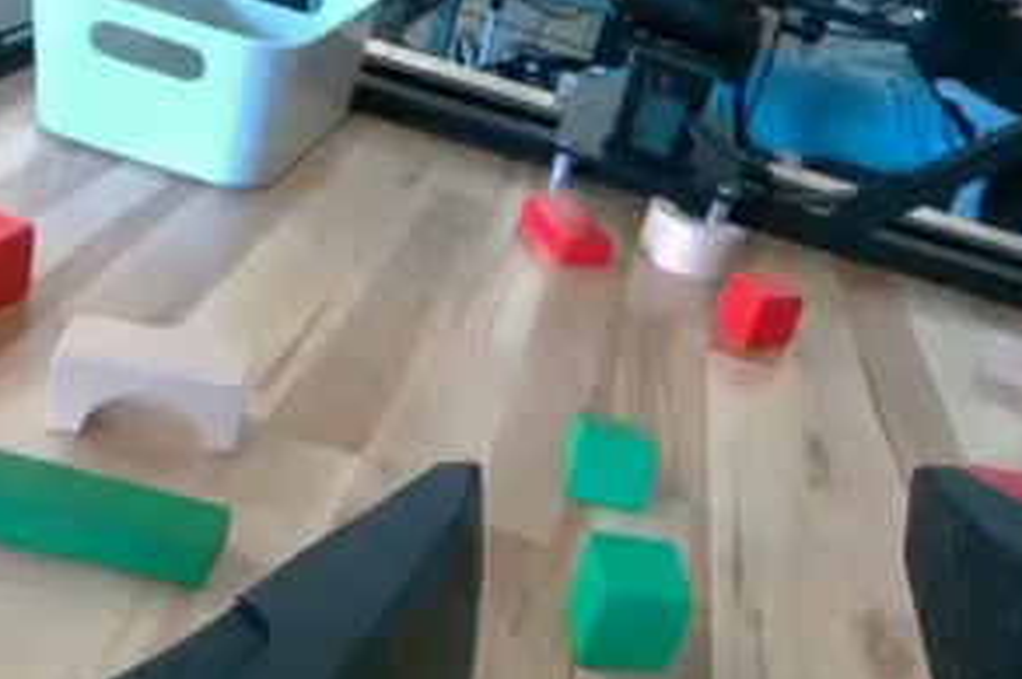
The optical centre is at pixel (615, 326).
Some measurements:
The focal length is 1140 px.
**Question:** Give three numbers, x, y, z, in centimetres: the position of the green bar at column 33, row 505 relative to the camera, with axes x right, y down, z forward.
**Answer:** [-16.7, 5.2, 32.5]

